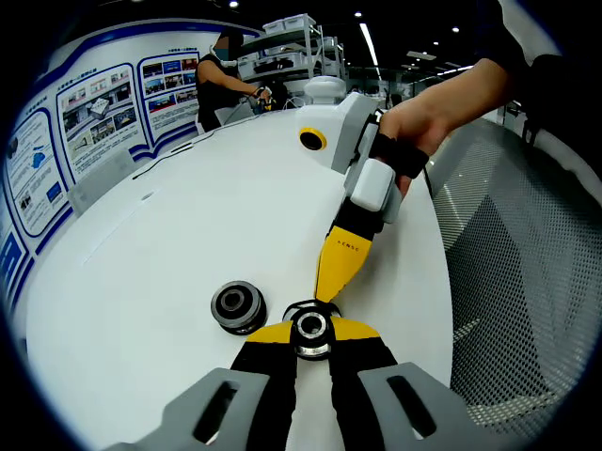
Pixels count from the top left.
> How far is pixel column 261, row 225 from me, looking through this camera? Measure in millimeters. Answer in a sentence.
The distance from the camera to pixel column 261, row 225 is 240 millimeters.
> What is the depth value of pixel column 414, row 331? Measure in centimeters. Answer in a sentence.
Pixel column 414, row 331 lies at roughly 12 centimeters from the camera.
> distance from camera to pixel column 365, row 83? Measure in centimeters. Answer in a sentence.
The z-distance from the camera to pixel column 365, row 83 is 423 centimeters.
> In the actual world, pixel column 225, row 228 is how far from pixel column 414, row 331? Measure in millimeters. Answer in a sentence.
A straight line from pixel column 225, row 228 to pixel column 414, row 331 would be 235 millimeters long.
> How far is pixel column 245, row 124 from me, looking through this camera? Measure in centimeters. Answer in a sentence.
The range from the camera to pixel column 245, row 124 is 102 centimeters.
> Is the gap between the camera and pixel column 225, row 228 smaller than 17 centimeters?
No.
